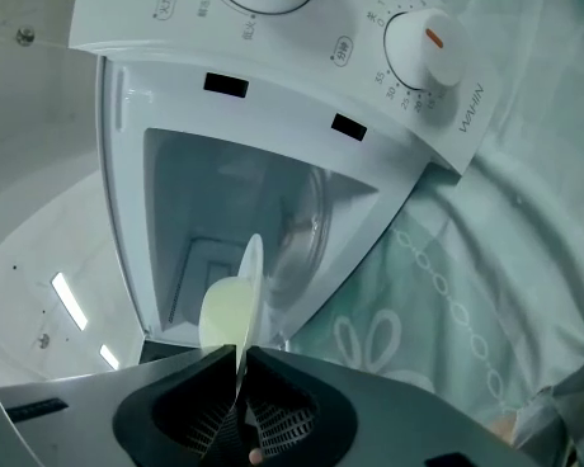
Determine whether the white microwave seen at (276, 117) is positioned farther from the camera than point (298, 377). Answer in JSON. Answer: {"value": true}
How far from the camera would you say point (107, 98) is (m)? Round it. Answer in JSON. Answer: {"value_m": 0.07}
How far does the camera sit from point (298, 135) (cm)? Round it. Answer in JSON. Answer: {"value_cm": 11}
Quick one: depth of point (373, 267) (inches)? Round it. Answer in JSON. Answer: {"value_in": 8}
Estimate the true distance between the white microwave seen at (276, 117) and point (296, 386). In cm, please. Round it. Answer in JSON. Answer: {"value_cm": 13}
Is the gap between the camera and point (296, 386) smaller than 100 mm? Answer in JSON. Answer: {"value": true}
